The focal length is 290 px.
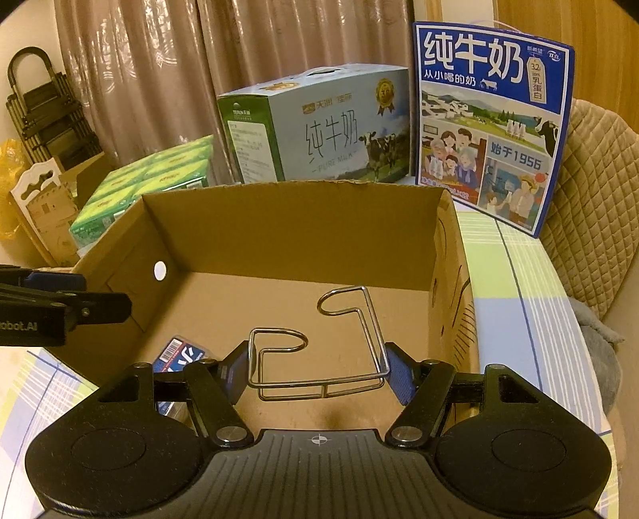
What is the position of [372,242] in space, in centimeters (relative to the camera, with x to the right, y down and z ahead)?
(5.1, -3.3, 28.0)

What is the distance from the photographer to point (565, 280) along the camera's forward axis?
1.598 ft

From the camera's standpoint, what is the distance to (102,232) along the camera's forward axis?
1.258ft

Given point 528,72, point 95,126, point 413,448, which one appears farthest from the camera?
point 95,126

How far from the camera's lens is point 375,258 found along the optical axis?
0.965 feet

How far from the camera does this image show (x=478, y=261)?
33.5 centimetres

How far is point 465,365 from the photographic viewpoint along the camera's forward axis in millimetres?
124

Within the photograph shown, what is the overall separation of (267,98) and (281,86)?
4.4 cm

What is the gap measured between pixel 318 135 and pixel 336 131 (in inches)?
1.24

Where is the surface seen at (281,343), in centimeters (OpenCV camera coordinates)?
(-3.7, 6.7, 29.3)

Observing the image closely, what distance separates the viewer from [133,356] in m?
0.296

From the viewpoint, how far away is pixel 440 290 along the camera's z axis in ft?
0.716

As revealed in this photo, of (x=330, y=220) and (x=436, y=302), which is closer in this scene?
(x=436, y=302)

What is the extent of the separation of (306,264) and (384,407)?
0.168 m

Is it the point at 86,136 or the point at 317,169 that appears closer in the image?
the point at 317,169

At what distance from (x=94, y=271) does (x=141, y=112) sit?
4.759ft

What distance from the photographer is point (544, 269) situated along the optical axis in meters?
0.308

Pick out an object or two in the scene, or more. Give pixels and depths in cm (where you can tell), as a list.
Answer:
- box [300, 232]: 29.1 cm
- blue pack [180, 355]: 25.6 cm
- folded trolley [48, 116]
- bent metal wire holder [320, 389]
